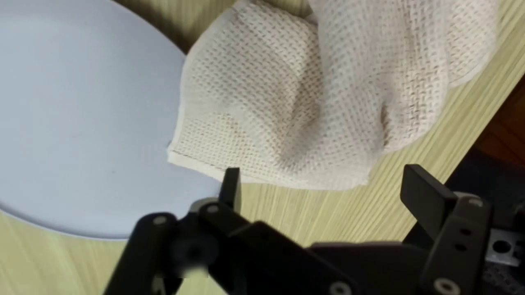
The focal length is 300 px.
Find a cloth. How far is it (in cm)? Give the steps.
Position in the image: (262, 93)
Opposite edges: (180, 95), (446, 95)
Size in the image = 446 − 180 = 266 px
Physical size ≈ 19.8 cm
Distance = focal length × physical size / size in the image = 300 × 19.8 / 266 = 22.3 cm
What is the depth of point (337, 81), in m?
0.195
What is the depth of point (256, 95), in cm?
20.8
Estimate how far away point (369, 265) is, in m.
0.085
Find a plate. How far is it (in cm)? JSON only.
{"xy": [86, 118], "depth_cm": 25.6}
